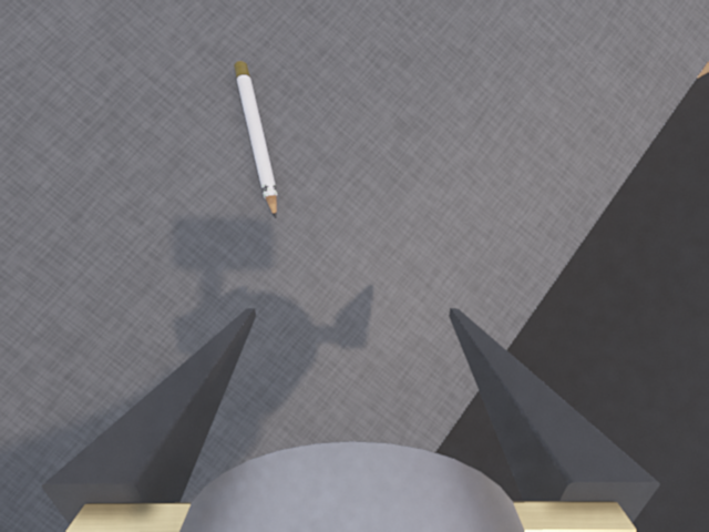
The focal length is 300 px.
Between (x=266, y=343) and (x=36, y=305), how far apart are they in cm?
16.4

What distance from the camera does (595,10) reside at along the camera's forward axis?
28.5 centimetres

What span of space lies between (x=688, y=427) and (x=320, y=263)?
43.1 cm

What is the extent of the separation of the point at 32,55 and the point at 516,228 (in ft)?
1.319

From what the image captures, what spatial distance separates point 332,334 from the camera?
0.240m

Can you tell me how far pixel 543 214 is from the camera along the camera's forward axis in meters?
0.267

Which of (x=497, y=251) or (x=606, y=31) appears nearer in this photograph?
(x=497, y=251)

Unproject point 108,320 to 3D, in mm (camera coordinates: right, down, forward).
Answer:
(-180, 40, 222)

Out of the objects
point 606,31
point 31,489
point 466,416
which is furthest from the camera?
point 466,416

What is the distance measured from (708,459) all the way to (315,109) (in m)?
0.496

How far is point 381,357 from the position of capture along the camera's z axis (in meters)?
0.243

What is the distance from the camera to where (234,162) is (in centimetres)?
23.9

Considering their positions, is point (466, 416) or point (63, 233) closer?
point (63, 233)

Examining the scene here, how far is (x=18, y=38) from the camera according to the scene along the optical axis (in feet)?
0.743

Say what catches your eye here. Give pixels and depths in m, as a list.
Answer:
- pen (256, 135): 0.232 m

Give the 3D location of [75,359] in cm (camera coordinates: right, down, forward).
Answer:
(-20.0, 6.7, 21.8)

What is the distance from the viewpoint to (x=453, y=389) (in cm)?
24.8

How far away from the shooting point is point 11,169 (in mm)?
221
